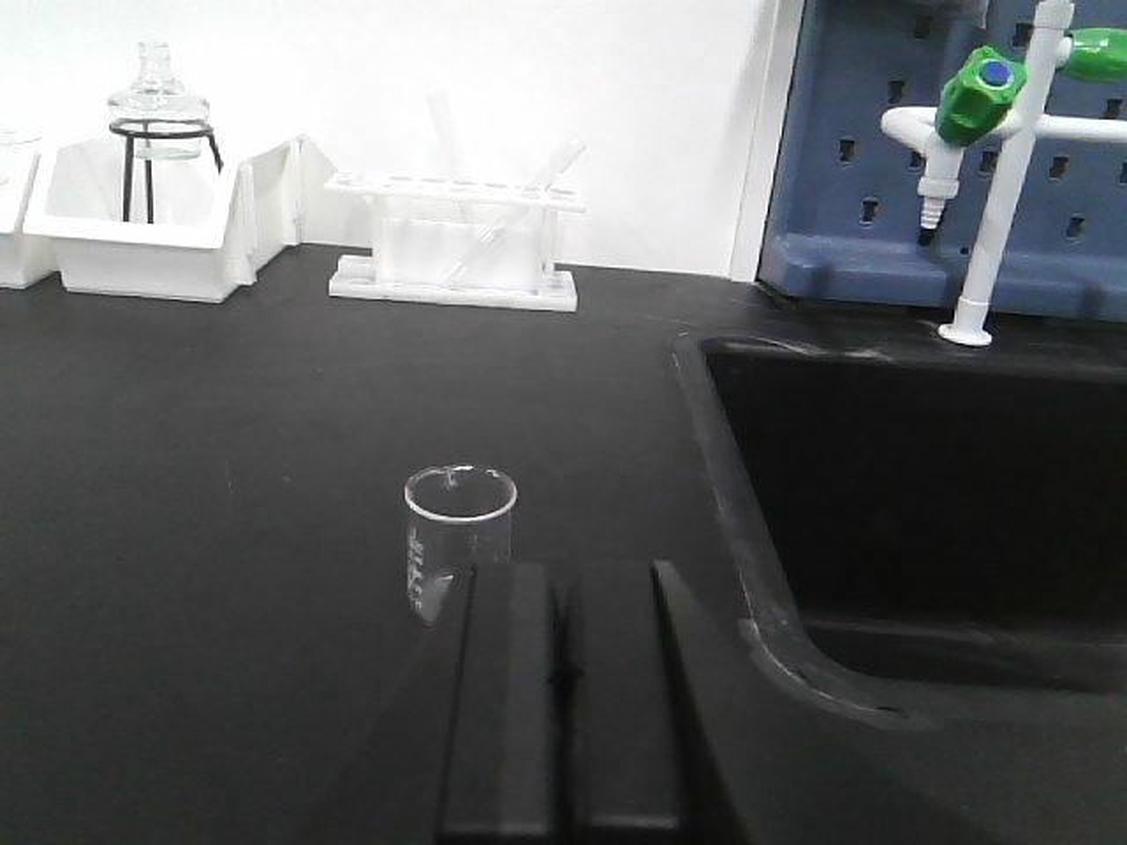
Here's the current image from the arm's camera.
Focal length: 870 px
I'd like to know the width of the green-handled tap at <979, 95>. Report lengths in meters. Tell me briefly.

For the green-handled tap at <979, 95>, the width is 0.04 meters.

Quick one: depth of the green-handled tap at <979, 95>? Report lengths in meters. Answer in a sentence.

The green-handled tap at <979, 95> is at a depth of 0.51 meters.

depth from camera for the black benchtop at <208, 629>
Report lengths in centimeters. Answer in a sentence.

Measured from the camera, the black benchtop at <208, 629> is 37 centimeters away.

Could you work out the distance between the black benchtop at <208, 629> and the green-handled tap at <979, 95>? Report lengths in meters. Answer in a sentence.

The direct distance between the black benchtop at <208, 629> and the green-handled tap at <979, 95> works out to 0.50 meters.

